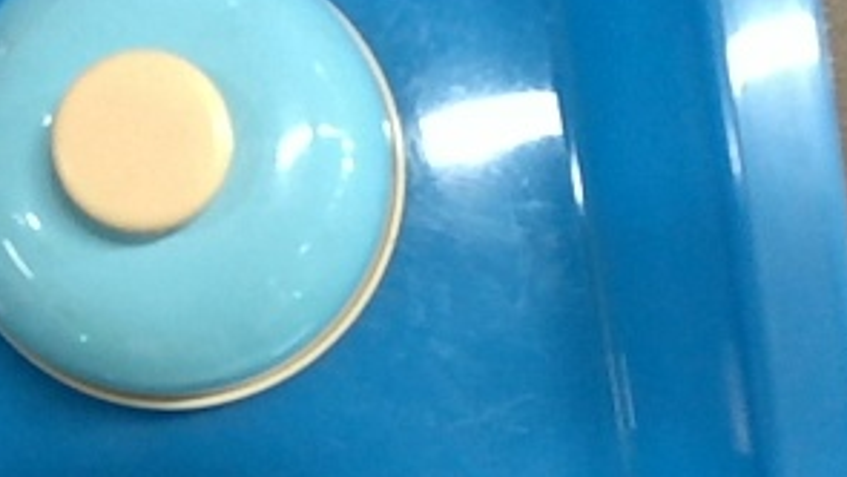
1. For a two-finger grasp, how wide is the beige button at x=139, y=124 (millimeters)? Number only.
20
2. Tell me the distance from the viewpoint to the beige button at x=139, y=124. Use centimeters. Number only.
12.4
